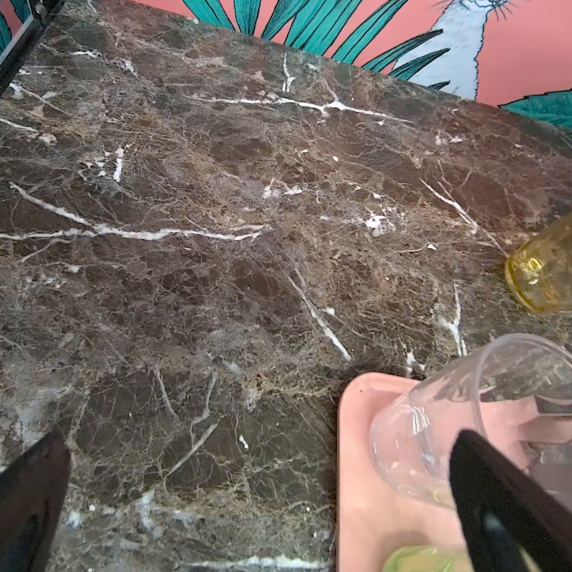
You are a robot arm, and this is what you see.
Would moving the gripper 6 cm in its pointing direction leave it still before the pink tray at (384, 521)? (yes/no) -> yes
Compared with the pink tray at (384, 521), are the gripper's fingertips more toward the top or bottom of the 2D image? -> top
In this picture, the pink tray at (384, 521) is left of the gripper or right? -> right
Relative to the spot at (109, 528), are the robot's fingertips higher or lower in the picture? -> higher
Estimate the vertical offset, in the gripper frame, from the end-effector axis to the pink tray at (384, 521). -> down by 20.8 cm
